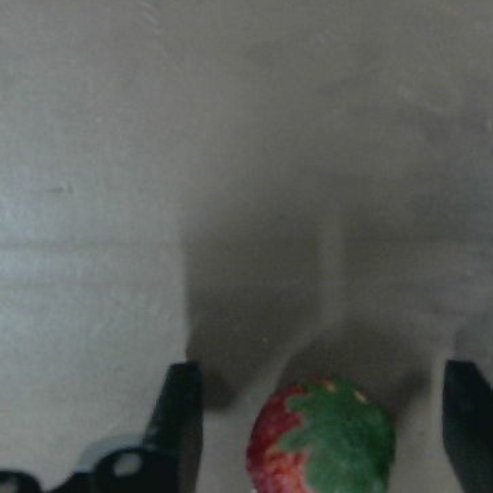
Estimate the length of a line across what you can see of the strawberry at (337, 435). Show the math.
True size ≈ 3.1 cm
Edges: (251, 435), (393, 435)
Size in the image = 393 − 251 = 142 px
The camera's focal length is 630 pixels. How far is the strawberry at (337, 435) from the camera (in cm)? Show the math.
Distance = focal length × true size ÷ size in the image = 630 × 3.1 ÷ 142 = 13.8 cm
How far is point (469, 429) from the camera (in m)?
0.131
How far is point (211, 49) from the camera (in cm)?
13.5
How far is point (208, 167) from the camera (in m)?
0.141
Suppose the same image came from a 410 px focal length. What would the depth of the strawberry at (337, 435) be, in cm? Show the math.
Distance = focal length × true size ÷ size in the image = 410 × 3.1 ÷ 142 = 9.0 cm
